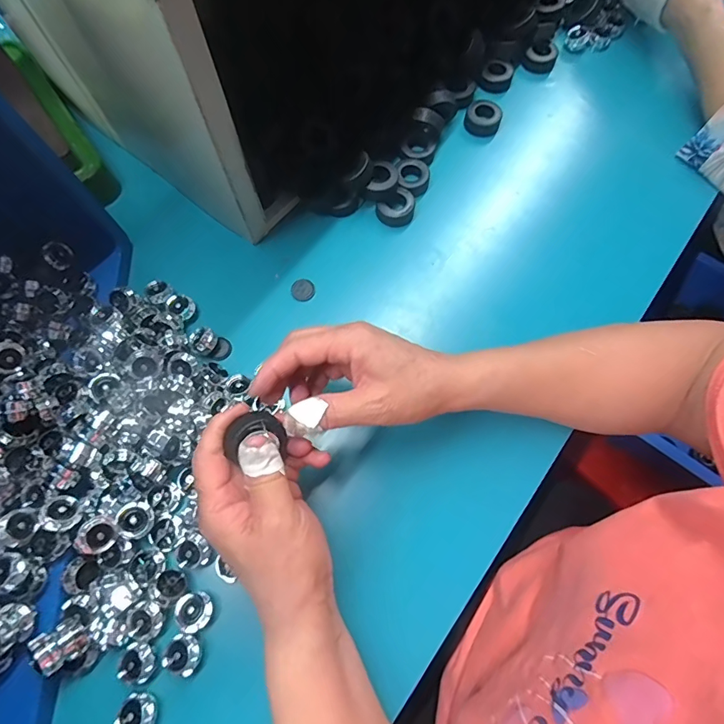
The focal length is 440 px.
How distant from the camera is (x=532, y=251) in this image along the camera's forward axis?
0.434m

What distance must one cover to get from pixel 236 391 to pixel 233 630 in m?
0.174

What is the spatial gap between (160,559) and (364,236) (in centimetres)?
32.6

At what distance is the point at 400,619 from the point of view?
0.341 meters

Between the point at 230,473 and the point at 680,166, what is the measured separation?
53.0cm

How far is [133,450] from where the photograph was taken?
33.4 cm

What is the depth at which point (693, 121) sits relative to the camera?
1.524ft

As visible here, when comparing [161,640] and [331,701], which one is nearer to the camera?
[331,701]

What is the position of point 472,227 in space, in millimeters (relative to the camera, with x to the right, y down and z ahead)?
(108, -132, 431)

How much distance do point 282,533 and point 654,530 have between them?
0.724 feet

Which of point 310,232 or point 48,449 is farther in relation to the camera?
point 310,232

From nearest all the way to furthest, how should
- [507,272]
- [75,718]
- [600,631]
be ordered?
1. [600,631]
2. [75,718]
3. [507,272]

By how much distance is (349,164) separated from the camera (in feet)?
1.346

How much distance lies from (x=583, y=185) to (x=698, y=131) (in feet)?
0.390

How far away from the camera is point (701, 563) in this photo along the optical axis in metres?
0.224

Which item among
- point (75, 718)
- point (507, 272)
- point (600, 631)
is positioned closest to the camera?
point (600, 631)

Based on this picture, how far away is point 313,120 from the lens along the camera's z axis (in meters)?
0.407

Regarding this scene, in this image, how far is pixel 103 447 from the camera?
334 mm

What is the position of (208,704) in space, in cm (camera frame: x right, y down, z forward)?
(-10.5, 23.6, 30.3)

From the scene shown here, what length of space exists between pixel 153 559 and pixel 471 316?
323 mm

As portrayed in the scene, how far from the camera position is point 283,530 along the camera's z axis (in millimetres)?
246

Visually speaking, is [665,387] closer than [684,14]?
Yes

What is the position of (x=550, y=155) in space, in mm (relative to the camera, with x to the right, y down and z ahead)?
(199, -218, 465)
